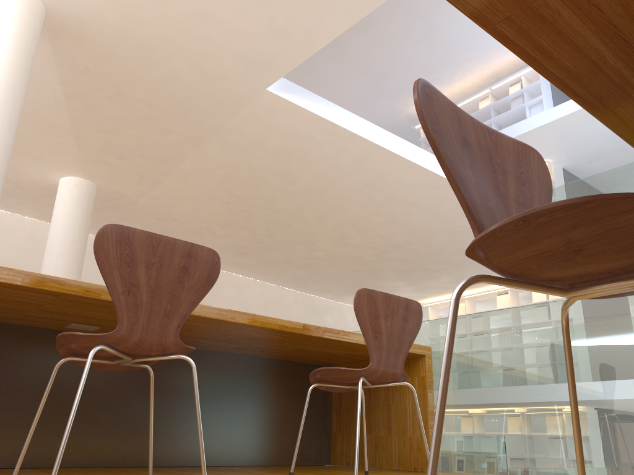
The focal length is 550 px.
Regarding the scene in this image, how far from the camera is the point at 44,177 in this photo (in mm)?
6580

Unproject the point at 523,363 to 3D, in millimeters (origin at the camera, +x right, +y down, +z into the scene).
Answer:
(965, 589, 2565)

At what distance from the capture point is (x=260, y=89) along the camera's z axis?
5032 millimetres

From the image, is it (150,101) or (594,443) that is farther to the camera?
(150,101)

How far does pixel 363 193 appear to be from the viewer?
22.1ft

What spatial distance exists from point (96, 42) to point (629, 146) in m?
8.24

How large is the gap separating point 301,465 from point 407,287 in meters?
7.06

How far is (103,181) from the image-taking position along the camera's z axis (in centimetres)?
664

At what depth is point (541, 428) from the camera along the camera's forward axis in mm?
2431

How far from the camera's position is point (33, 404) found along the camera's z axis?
2.26m

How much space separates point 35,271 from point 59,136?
2.72 meters

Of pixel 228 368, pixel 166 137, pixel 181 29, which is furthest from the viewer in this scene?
pixel 166 137

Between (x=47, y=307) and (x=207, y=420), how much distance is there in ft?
3.59

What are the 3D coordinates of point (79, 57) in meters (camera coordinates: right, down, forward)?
(-1.98, -1.50, 4.59)

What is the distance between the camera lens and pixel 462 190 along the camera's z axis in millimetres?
820

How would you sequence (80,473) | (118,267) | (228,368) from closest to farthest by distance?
1. (118,267)
2. (80,473)
3. (228,368)

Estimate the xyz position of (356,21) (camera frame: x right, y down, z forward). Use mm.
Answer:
(312, -1692, 4293)

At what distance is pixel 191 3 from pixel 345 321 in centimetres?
798

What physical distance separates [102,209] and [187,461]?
5.48 m

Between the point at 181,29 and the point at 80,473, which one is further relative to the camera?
the point at 181,29

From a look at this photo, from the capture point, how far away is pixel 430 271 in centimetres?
905

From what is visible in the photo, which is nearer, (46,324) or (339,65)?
(46,324)

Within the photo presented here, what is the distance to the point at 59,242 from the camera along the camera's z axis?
20.5ft
